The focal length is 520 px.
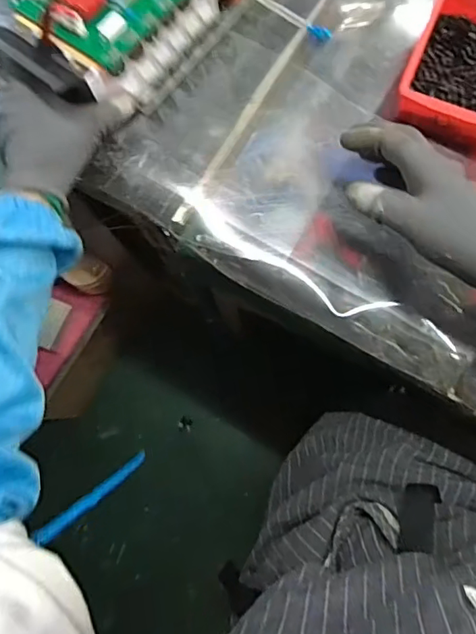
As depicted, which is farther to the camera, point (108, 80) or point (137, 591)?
point (137, 591)

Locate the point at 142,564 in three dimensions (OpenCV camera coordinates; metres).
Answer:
(-0.184, 0.456, 1.166)

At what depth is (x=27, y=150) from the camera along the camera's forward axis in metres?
0.410

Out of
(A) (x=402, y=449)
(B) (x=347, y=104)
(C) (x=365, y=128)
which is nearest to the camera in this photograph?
(C) (x=365, y=128)

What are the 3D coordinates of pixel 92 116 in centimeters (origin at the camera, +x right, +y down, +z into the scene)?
(-12.7, -17.5, 42.6)

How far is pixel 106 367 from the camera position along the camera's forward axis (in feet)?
3.864

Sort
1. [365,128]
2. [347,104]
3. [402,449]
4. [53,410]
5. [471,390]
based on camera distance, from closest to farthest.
[365,128] < [471,390] < [347,104] < [402,449] < [53,410]

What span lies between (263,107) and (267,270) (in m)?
0.167

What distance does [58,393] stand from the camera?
3.552ft

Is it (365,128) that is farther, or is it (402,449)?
(402,449)

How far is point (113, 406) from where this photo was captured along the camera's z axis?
1.189m

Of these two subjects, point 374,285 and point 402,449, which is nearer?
point 374,285

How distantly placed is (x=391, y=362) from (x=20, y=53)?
39.7 centimetres

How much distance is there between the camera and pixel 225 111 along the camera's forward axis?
0.493 m

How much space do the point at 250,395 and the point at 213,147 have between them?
0.730m

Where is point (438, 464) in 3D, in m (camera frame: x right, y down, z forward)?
(0.200, 0.137, 0.565)

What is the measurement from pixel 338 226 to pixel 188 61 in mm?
230

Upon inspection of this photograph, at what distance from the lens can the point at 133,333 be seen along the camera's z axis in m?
1.174

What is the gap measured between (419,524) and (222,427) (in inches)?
27.30

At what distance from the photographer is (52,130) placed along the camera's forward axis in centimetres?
41.5

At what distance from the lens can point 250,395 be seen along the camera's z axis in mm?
1140

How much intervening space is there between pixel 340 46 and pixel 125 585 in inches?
42.04

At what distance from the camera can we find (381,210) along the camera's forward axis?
0.363 meters
